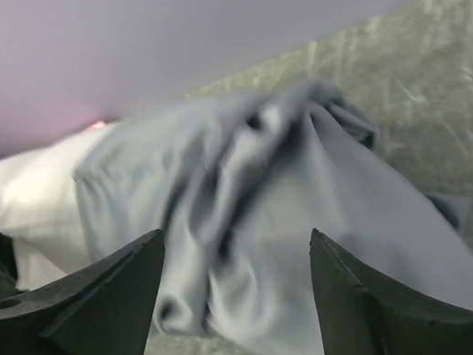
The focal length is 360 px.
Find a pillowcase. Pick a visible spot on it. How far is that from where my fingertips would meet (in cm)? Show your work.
Where the fingertips would meet: pixel (235, 239), depth ≈ 14.9 cm
Pillowcase: pixel (314, 207), depth ≈ 18.7 cm
Ahead = object depth - fingertip depth = 18.7 - 14.9 = 3.8 cm
Right of the fingertips ≈ 4.0 cm
Down from the fingertips ≈ -1.2 cm
Total distance = √(ahead² + right² + down²) = √(3.8² + 4.0² + (-1.2)²) = 5.6 cm
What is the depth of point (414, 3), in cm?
48.7
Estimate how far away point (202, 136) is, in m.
0.212
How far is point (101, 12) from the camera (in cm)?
45.7
